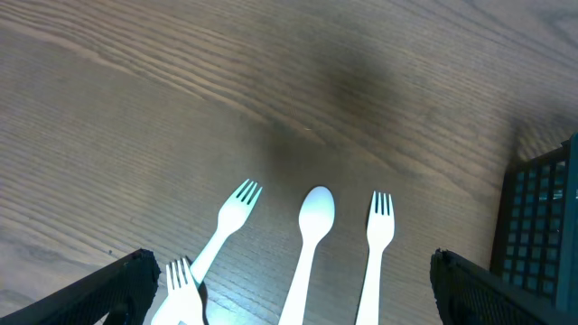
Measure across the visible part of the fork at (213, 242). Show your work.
Actual span ≈ 10.4 cm
Edge pixels: (192, 275), (254, 182)
Span in pixels = sqrt((254 - 192)^2 + (275 - 182)^2) = 112 px
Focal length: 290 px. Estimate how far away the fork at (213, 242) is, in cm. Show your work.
Distance from the camera = focal length * actual span / span in pixels = 290 * 10.4 / 112 = 26.9 cm
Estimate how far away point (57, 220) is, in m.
0.278
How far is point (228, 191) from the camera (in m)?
0.291
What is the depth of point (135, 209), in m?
0.284
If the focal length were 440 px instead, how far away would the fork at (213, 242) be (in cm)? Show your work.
Distance from the camera = focal length * actual span / span in pixels = 440 * 10.4 / 112 = 40.9 cm
